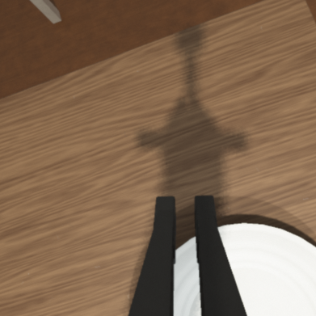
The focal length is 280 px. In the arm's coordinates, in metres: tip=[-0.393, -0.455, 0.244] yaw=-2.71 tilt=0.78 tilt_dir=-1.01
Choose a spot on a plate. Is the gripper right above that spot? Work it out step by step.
Plate: at (274, 290)
Where the gripper would land if it went straight down: (208, 196)
Gap right in the image ≈ 0.075 m
Gap up in the image ≈ -0.112 m
Image right, in the arm's axes = (cos(yaw), sin(yaw)) = (cos(-2.71), sin(-2.71)) = (-0.908, -0.418)
Image up, in the arm's axes = (-sin(yaw), cos(yaw)) = (0.418, -0.908)
Move = gap right × image right + gap up × image up = 0.075 × (-0.908, -0.418) + (-0.112) × (0.418, -0.908) = (-0.115, 0.070) m
Target = tip + move = (-0.393, -0.455) + (-0.115, 0.070) = (-0.508, -0.385) m
Distance to move = √((-0.115)² + 0.070²) = 0.135 m
Lined up (within 0.02 m)? 0.135 ≥ 0.02, so no
